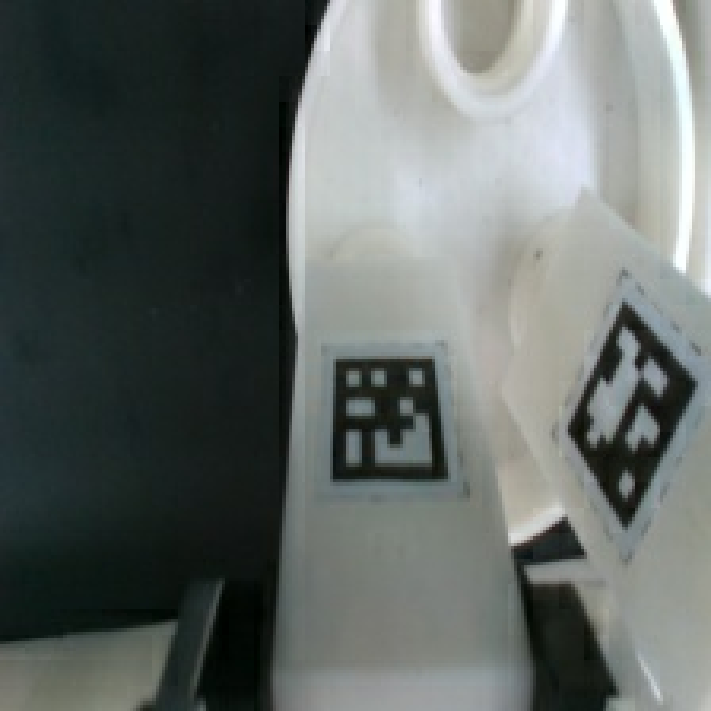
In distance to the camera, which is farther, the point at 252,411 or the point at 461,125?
the point at 252,411

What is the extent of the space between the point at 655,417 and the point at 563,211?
59 millimetres

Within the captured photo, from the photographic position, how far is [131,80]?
149 mm

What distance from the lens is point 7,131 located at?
0.499 feet

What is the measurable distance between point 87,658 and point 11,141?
10.1 centimetres

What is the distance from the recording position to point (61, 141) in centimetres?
15.3

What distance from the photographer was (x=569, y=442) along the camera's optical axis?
11.4 centimetres

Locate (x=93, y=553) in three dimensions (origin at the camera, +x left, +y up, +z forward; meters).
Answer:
(0.095, -0.041, 0.180)

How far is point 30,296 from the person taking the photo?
16.2 centimetres

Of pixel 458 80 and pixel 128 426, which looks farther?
pixel 128 426

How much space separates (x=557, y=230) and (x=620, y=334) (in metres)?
0.042

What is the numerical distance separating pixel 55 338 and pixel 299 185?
0.096 metres

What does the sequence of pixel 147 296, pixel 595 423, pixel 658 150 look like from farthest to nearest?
pixel 147 296 → pixel 658 150 → pixel 595 423

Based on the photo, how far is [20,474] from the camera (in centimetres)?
17.4

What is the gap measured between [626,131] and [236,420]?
13.0cm

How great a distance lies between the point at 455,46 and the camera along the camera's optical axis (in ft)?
0.459

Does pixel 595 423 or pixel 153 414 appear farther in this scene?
pixel 153 414

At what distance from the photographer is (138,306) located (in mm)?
163

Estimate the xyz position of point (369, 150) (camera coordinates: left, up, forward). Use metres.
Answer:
(-0.003, 0.032, 0.143)

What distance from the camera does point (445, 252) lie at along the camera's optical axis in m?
0.152

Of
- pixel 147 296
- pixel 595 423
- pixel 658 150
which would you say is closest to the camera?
pixel 595 423

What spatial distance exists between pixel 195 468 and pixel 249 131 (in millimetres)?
68

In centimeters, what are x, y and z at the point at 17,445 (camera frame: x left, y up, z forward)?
(11.7, -1.9, 17.2)
